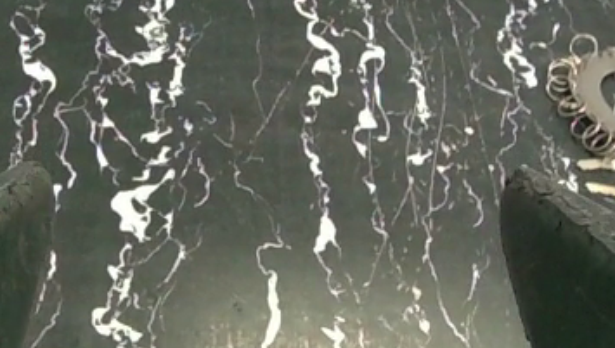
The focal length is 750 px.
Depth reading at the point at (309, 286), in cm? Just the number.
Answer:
46.9
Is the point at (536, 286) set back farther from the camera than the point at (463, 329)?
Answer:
No
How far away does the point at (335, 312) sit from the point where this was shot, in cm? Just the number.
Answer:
46.1
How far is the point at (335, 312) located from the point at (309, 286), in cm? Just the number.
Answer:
2.2
